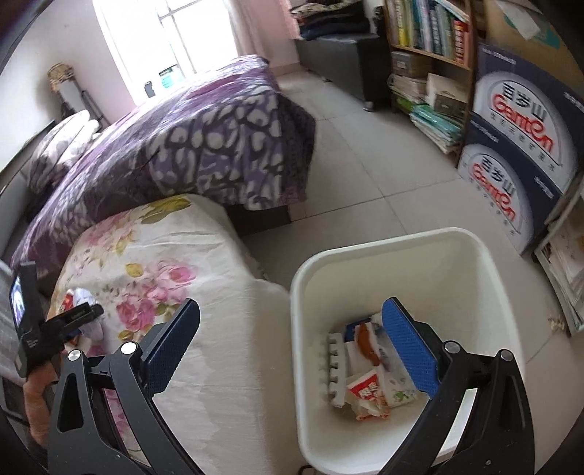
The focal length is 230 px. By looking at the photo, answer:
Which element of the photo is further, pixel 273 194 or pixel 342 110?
pixel 342 110

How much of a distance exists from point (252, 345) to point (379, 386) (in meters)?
0.231

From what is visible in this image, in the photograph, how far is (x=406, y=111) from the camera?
79.9 cm

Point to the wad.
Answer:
[89, 327]

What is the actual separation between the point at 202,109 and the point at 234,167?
0.508 ft

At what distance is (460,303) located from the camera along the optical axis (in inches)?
9.15

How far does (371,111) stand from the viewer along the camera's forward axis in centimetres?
95.0

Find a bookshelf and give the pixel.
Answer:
(423, 44)

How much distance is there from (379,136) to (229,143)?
0.684 m

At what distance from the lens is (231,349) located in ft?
0.636

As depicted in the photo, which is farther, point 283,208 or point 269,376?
point 283,208

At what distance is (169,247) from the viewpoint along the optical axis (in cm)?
30.1

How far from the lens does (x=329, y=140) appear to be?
84.7cm

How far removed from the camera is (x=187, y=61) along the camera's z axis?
5.249 ft

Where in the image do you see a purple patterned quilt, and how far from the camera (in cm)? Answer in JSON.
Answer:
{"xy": [204, 146], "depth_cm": 37.7}

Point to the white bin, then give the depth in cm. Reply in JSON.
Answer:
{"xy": [384, 244], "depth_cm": 22.1}

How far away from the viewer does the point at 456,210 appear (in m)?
0.522

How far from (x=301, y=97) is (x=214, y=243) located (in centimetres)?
133.0

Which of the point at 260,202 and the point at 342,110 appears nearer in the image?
the point at 260,202

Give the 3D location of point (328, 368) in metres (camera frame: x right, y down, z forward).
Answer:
(0.057, 0.204, 0.311)

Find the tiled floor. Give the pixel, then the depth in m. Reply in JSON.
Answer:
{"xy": [358, 175], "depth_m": 0.688}

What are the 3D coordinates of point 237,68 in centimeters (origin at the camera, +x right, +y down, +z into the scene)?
(-21.9, -67.6, 68.6)
